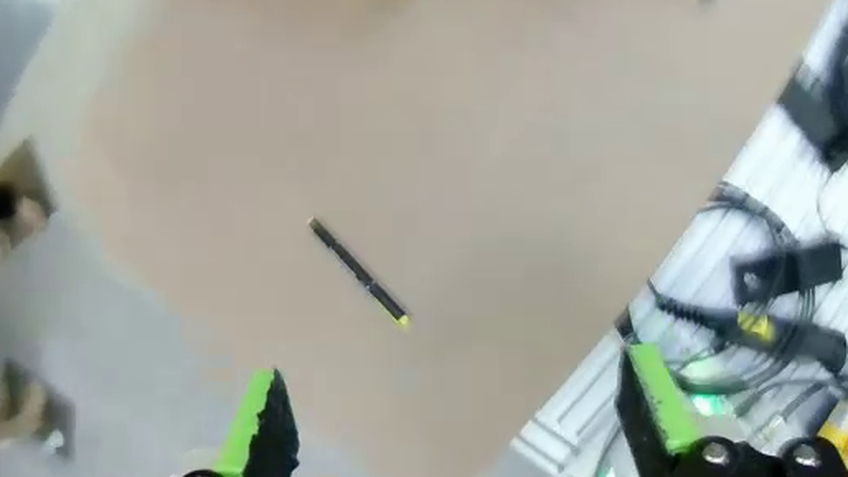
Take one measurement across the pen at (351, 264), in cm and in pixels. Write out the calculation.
Physical size ≈ 13.5 cm
Endpoints: (310, 221), (408, 324)
Apparent size = √((408 - 310)² + (324 - 221)²) = 142 px
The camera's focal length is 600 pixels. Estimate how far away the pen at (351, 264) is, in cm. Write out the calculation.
Depth = focal length · physical size / apparent size = 600 · 13.5 / 142 = 57.0 cm
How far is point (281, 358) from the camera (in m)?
0.58
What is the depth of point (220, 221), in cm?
59.1
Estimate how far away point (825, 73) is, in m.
0.59
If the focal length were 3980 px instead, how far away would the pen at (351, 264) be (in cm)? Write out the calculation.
Depth = focal length · physical size / apparent size = 3980 · 13.5 / 142 = 378.4 cm
